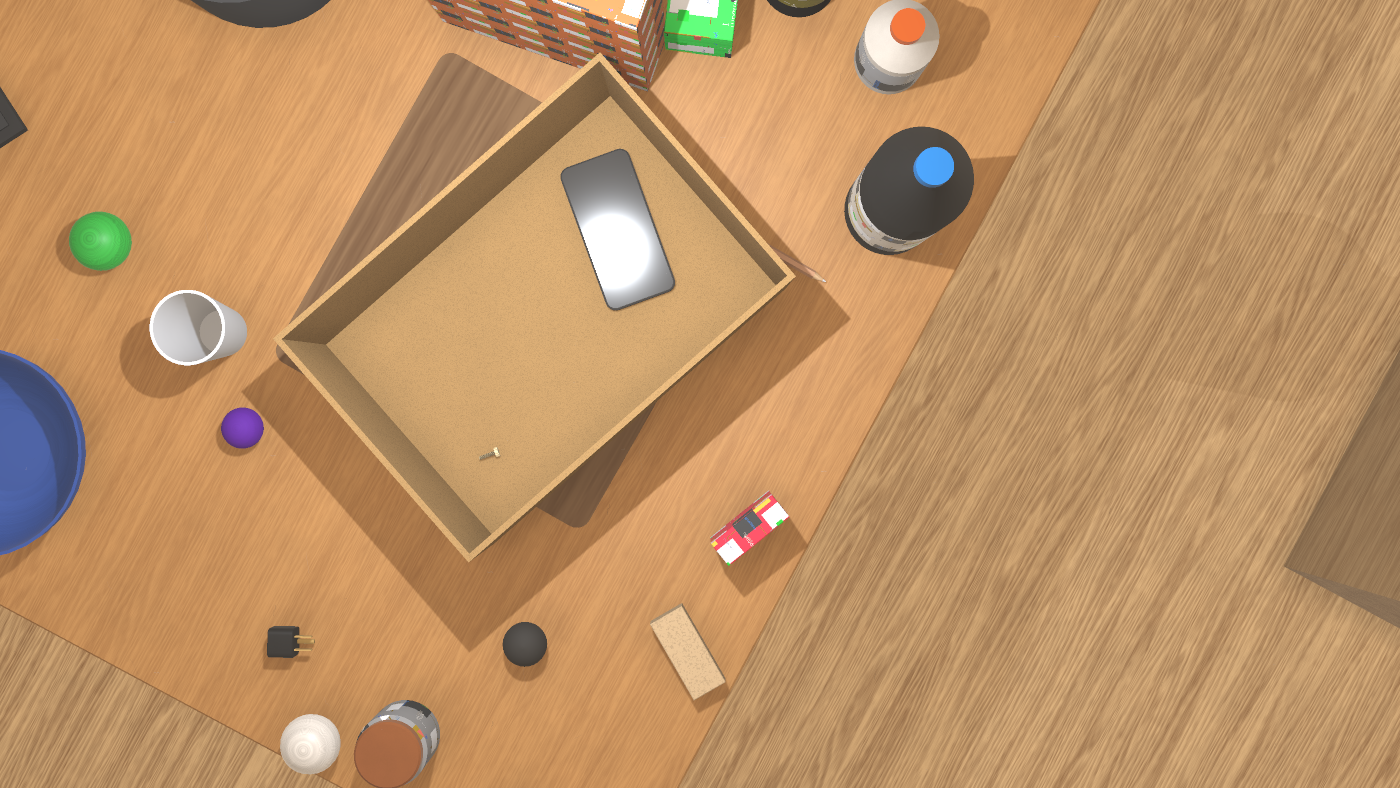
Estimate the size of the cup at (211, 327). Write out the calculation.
True size ~ 8.8 cm
Edges: (150, 327), (246, 327)
Size in the image = 246 - 150 = 96 px
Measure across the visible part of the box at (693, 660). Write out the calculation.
True size ~ 8.7 cm
Edges: (665, 612), (710, 690)
Size in the image = sqrt((710 - 665)**2 + (690 - 612)**2) = 90 px
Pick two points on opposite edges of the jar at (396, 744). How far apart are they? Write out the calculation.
True size ~ 6.4 cm
Edges: (372, 720), (421, 769)
Size in the image = sqrt((421 - 372)**2 + (769 - 720)**2) = 69 px
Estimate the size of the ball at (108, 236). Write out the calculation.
True size ~ 5.6 cm
Edges: (73, 254), (127, 227)
Size in the image = sqrt((127 - 73)**2 + (254 - 227)**2) = 60 px
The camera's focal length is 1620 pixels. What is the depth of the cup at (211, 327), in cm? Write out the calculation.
Distance from the camera = focal length * true size / size in the image = 1620 * 8.8 / 96 = 148.5 cm
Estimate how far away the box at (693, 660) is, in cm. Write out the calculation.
Distance from the camera = focal length * true size / size in the image = 1620 * 8.7 / 90 = 156.6 cm
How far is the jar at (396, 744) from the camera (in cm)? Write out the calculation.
Distance from the camera = focal length * true size / size in the image = 1620 * 6.4 / 69 = 150.3 cm
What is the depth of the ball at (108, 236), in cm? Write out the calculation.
Distance from the camera = focal length * true size / size in the image = 1620 * 5.6 / 60 = 151.2 cm
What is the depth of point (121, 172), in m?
1.585
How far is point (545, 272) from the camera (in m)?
1.582
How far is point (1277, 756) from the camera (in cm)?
250.3
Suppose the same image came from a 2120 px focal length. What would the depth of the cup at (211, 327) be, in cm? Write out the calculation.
Distance from the camera = focal length * true size / size in the image = 2120 * 8.8 / 96 = 194.3 cm
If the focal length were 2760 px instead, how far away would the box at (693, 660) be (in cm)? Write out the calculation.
Distance from the camera = focal length * true size / size in the image = 2760 * 8.7 / 90 = 266.8 cm
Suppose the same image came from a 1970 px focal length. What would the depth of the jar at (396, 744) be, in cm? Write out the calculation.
Distance from the camera = focal length * true size / size in the image = 1970 * 6.4 / 69 = 182.7 cm
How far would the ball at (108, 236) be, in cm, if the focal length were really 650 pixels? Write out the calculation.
Distance from the camera = focal length * true size / size in the image = 650 * 5.6 / 60 = 60.7 cm
